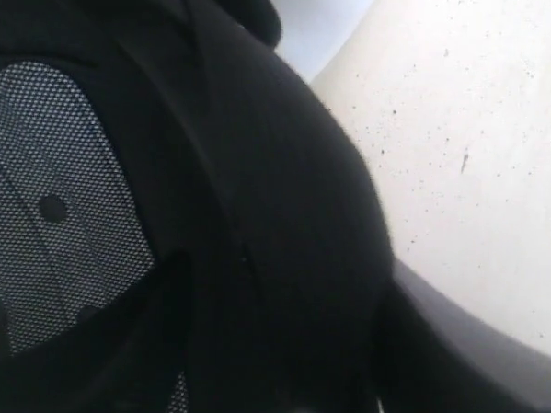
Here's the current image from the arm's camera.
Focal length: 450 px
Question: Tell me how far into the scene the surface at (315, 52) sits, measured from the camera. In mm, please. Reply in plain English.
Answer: Along the camera's viewing axis, the surface at (315, 52) is 223 millimetres out.

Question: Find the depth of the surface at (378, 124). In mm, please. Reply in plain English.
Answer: The surface at (378, 124) lies at roughly 224 millimetres from the camera.

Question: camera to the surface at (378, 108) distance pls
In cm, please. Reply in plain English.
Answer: From the lens, the surface at (378, 108) is about 22.4 centimetres away.

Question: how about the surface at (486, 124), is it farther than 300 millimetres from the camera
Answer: nope

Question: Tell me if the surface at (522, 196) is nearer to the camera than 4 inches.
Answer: nope

